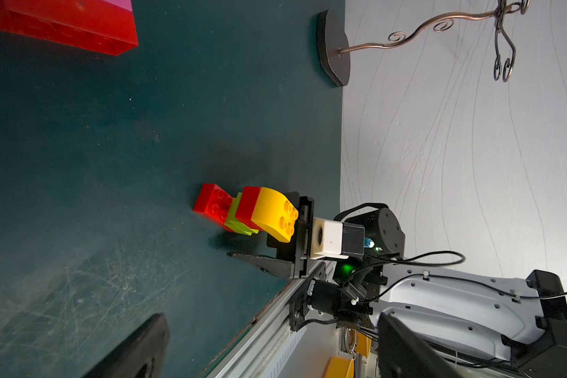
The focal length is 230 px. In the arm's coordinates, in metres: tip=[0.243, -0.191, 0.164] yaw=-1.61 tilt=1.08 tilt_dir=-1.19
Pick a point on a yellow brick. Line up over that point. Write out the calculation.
Yellow brick: pixel (275, 216)
Where the gripper would land: (99, 259)
Error right in the picture ≈ 0.109 m
Error up in the picture ≈ 0.021 m
Picture right, in the arm's axes = (cos(yaw), sin(yaw)) = (cos(-1.61), sin(-1.61)) = (-0.039, -0.999)
Picture up, in the arm's axes = (-sin(yaw), cos(yaw)) = (0.999, -0.039)
Move = error right × picture right + error up × picture up = 0.109 × (-0.039, -0.999) + 0.021 × (0.999, -0.039) = (0.017, -0.110) m
Goal = tip + move = (0.243, -0.191) + (0.017, -0.110) = (0.260, -0.301) m
Length of the move = √(0.017² + (-0.110)²) = 0.111 m
Lined up before the move (within 0.02 m)? 0.111 ≥ 0.02, so no
